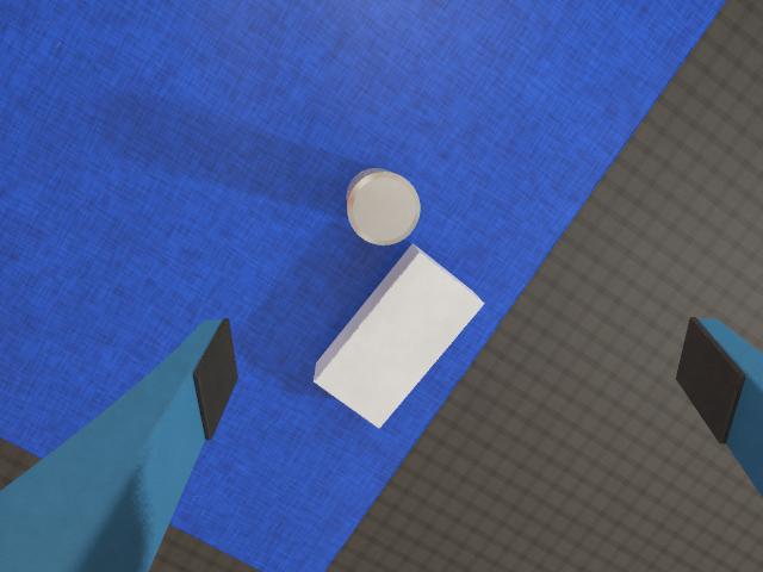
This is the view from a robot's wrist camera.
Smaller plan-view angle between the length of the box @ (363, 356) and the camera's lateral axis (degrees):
51
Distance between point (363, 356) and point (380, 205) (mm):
163
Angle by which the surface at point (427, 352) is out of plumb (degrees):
90
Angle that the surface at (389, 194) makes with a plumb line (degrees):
90
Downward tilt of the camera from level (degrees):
77
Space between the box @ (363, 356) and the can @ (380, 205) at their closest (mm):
30
